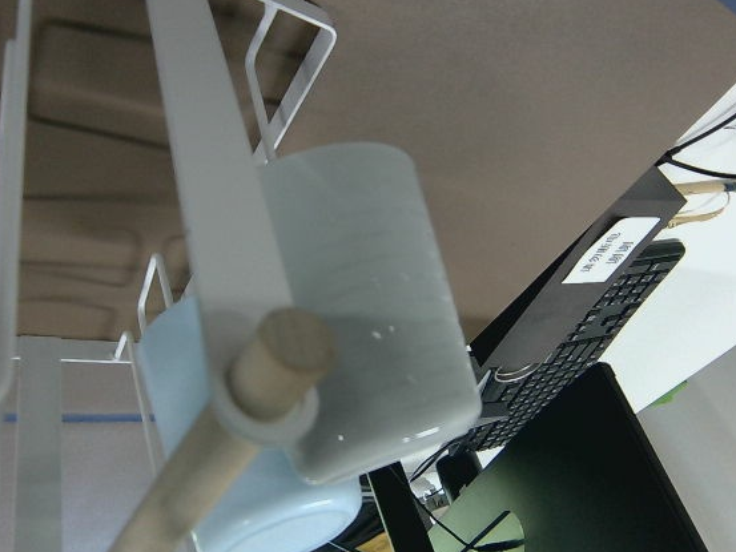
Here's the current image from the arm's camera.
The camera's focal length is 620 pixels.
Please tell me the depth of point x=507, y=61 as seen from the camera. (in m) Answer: 0.307
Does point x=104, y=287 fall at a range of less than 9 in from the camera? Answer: Nope.
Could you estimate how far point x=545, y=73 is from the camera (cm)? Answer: 32.1
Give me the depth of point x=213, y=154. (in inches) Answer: 6.1
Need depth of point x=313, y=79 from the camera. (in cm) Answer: 27.2
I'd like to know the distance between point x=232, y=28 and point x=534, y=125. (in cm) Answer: 18.3
